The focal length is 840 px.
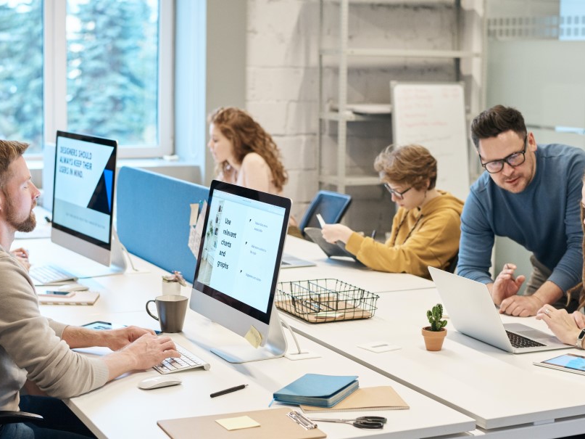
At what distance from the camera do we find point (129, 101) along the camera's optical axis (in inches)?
195

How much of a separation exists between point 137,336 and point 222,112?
2153 mm

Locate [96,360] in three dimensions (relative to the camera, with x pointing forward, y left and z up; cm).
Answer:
(178, 42, -30)

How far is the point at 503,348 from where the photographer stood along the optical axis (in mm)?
2049

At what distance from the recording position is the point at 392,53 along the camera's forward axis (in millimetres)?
4703

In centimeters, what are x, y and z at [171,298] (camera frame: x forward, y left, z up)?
(218, 31, -20)

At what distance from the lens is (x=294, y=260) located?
3209 millimetres

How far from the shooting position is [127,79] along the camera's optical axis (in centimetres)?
493

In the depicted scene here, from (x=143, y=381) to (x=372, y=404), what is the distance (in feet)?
1.60

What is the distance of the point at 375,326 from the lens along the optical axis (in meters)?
2.26

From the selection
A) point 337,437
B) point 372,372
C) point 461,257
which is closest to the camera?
point 337,437

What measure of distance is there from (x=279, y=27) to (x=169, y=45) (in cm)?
69

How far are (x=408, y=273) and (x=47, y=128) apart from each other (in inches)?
102

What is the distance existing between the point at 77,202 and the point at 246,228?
3.78 ft

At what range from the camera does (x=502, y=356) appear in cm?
200

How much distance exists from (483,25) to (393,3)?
546mm

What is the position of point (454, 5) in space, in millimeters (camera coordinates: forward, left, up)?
(5168, -1002, 1319)

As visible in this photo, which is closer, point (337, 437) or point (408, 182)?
point (337, 437)

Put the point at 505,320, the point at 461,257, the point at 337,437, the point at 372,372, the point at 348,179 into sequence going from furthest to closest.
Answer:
the point at 348,179, the point at 461,257, the point at 505,320, the point at 372,372, the point at 337,437

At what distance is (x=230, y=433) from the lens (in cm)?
149

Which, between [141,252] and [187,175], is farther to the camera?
[187,175]

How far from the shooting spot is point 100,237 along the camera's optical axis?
278cm

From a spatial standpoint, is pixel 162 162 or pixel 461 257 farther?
pixel 162 162
